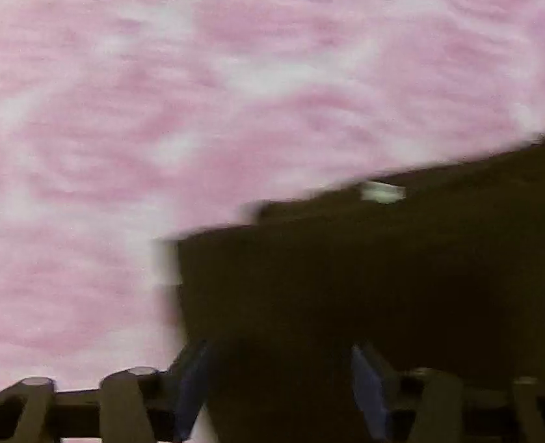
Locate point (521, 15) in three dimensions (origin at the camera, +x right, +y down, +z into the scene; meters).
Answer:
(0.166, -0.141, 0.278)

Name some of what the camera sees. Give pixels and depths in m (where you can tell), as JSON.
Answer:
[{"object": "folded black garment", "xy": [486, 311], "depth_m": 0.199}, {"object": "small pale tag", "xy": [382, 192]}]

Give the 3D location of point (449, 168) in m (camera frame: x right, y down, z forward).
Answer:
(0.091, -0.028, 0.241)

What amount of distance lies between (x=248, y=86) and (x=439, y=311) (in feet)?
0.525

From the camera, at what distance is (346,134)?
25.2cm

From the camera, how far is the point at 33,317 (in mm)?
231

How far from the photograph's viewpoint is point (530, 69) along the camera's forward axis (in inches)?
10.21

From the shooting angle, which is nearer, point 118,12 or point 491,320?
point 491,320

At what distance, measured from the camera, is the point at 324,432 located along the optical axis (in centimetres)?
18.0

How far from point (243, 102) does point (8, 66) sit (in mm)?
181

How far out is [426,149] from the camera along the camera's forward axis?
0.805ft

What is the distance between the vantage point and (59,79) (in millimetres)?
288

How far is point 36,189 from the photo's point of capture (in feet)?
0.849

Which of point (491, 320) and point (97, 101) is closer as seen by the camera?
point (491, 320)

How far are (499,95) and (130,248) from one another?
22.1cm

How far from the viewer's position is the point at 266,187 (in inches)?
9.64

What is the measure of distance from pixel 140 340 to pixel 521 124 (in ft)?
0.765
